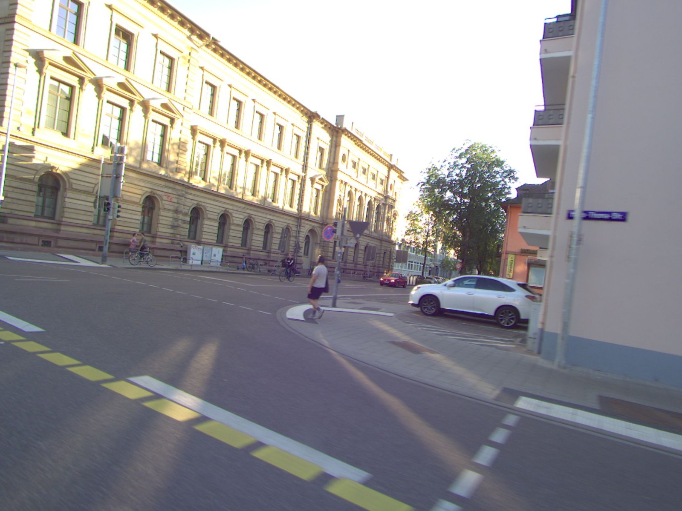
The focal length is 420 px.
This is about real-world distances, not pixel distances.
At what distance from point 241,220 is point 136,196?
10.5m

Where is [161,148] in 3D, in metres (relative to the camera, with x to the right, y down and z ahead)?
(-12.43, -7.12, 29.49)

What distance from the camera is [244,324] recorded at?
384 inches

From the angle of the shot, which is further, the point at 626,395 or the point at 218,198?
the point at 218,198

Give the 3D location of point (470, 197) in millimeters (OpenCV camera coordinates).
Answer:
(11635, -4954, 37670)

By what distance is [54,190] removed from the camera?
23735 mm

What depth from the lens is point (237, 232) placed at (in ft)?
121

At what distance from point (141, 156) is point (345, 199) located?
27.0 metres

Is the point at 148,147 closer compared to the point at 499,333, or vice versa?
the point at 499,333

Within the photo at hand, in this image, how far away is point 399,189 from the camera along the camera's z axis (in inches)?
2713

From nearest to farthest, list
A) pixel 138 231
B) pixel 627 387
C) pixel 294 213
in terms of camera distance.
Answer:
pixel 627 387 < pixel 138 231 < pixel 294 213

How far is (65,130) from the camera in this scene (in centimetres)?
2410

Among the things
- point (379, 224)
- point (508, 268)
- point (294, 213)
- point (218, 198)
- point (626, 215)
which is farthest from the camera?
point (379, 224)

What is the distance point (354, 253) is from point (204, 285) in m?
39.4

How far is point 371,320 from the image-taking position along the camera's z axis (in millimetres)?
12693

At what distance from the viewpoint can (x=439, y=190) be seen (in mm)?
39624

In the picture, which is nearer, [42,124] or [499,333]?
[499,333]

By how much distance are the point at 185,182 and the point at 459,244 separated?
24199mm

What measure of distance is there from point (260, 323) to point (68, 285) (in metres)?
6.24

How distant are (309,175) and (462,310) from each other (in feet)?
108

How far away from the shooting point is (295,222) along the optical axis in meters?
44.3

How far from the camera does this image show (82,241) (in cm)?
2467

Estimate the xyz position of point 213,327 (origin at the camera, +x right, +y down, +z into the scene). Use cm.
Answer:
(-263, 143, 864)
